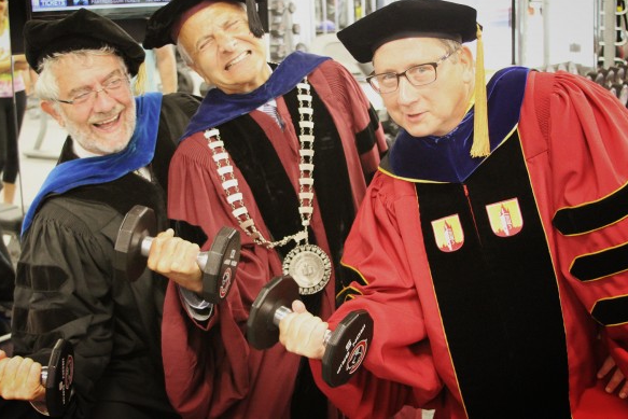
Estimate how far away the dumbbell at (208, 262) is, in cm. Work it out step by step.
Edges: (116, 237), (237, 268)
True span ~ 34.6 cm
Span in pixels = sqrt((237 - 116)**2 + (268 - 237)**2) = 125 px
Focal length ~ 860 px
Depth = focal length * true span / span in pixels = 860 * 34.6 / 125 = 238.0 cm
